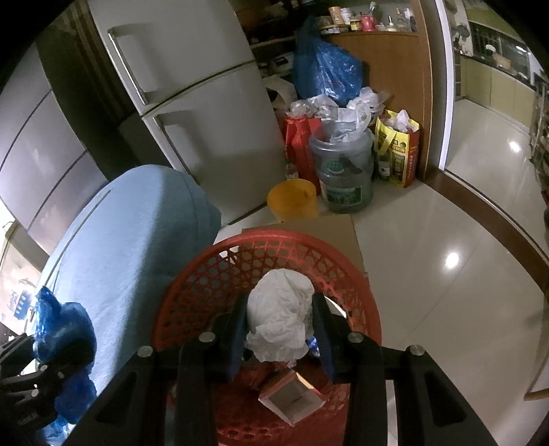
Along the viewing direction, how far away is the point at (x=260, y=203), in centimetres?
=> About 110.7 cm.
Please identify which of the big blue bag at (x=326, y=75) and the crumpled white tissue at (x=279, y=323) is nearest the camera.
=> The crumpled white tissue.
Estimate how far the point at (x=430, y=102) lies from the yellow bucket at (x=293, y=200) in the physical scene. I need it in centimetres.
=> About 79.8 cm.
